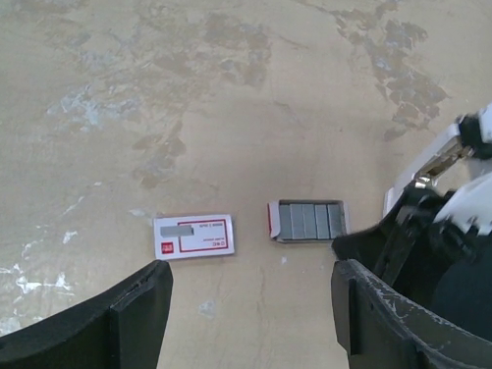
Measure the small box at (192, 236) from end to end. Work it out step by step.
True size ≈ 6.8 cm
Opposite edges: (155, 239), (233, 233)
Apparent size = √((233 - 155)² + (239 - 233)²) = 78 px
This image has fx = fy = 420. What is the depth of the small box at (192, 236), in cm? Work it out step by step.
Depth = focal length · true size / apparent size = 420 · 6.8 / 78 = 36.6 cm
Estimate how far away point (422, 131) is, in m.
0.49
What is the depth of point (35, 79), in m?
0.38
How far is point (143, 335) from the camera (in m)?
0.12
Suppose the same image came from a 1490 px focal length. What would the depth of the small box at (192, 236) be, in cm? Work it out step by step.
Depth = focal length · true size / apparent size = 1490 · 6.8 / 78 = 129.9 cm
